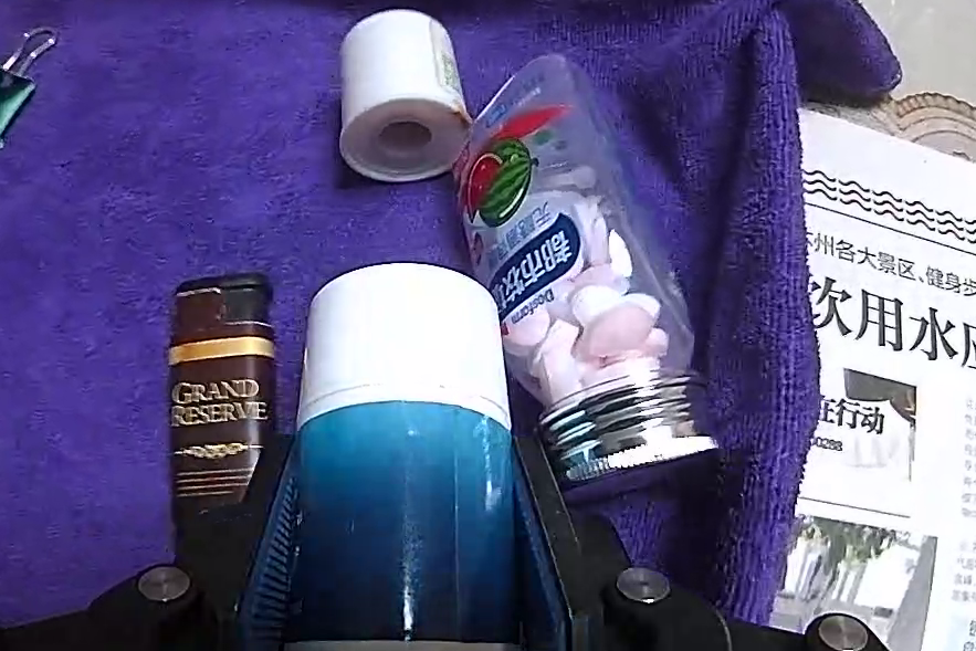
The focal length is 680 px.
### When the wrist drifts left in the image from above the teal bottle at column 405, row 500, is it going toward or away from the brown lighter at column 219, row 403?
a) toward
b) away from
a) toward

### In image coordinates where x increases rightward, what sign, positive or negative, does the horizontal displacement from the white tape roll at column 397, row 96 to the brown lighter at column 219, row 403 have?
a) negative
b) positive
a) negative

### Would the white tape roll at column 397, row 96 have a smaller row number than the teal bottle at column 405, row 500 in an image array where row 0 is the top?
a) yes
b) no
a) yes

